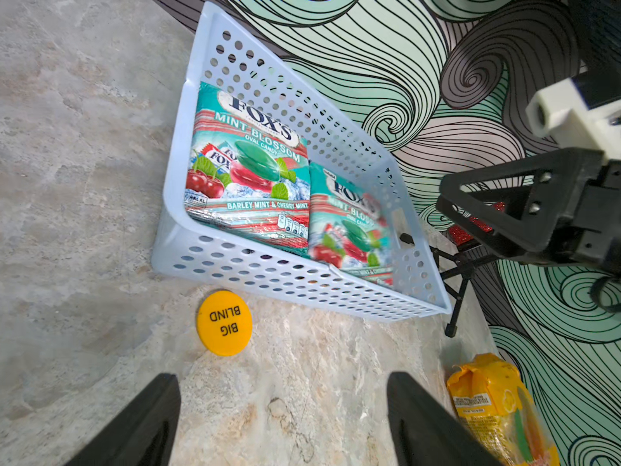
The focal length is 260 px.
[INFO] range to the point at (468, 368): 43 cm
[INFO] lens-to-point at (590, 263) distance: 20 cm
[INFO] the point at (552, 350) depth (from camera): 71 cm
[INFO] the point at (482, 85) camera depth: 51 cm
